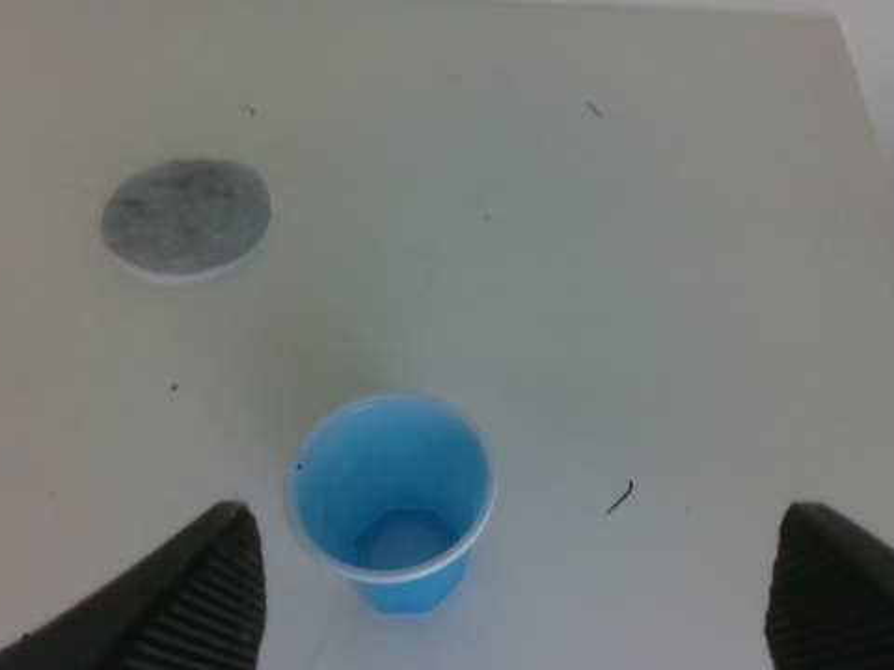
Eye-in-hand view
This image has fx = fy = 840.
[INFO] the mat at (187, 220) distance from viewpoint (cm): 45.4
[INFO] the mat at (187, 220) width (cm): 9.1
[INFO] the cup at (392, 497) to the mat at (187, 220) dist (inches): 8.1
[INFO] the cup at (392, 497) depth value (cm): 34.5
